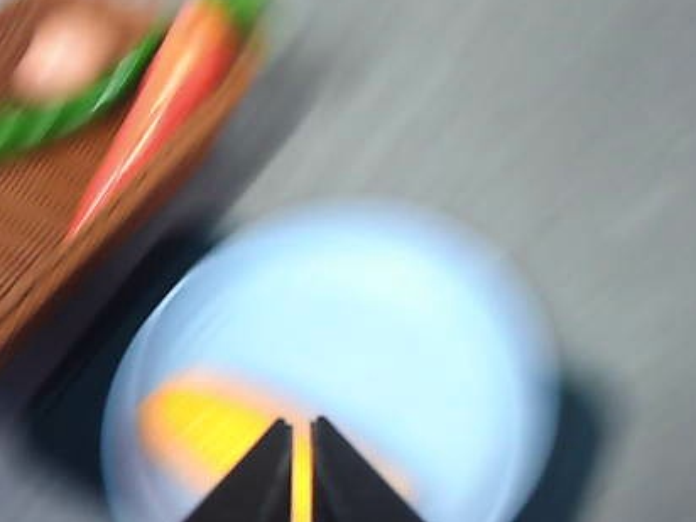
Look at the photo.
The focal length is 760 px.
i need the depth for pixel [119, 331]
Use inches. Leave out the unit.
16.3
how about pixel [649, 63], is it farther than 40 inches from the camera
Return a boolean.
False
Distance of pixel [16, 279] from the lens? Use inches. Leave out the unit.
16.9
